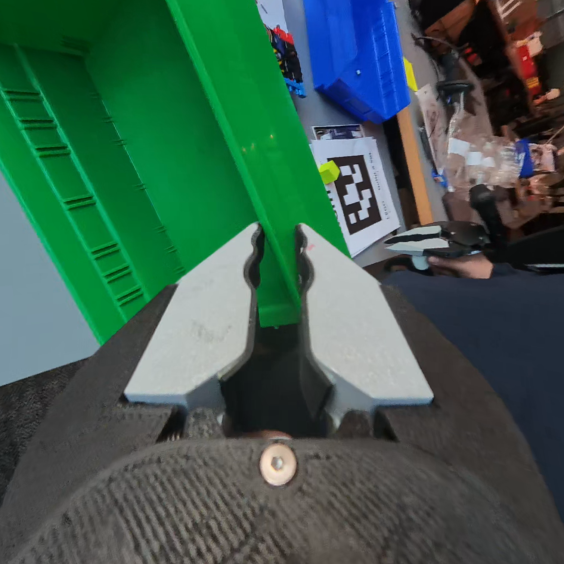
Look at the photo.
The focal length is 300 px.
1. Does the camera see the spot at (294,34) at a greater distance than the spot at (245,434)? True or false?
True.
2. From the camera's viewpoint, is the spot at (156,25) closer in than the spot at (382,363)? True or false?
False.
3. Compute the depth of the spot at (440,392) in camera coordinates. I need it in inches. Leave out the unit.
2.7
